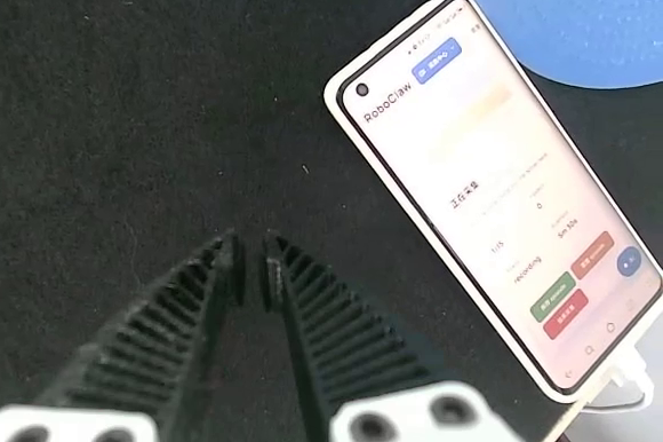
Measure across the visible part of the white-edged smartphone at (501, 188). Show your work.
True size ≈ 16.5 cm
Edge pixels: (386, 36), (624, 350)
Size in pixels = √((624 - 386)² + (350 - 36)²) = 394 px
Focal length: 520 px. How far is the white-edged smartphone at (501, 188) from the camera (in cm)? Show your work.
Distance from the camera = focal length · true size / size in pixels = 520 · 16.5 / 394 = 21.8 cm
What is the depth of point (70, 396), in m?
0.084
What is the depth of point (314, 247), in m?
0.194
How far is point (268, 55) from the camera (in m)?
0.193
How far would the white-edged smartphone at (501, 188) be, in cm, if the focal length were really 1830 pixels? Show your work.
Distance from the camera = focal length · true size / size in pixels = 1830 · 16.5 / 394 = 76.6 cm
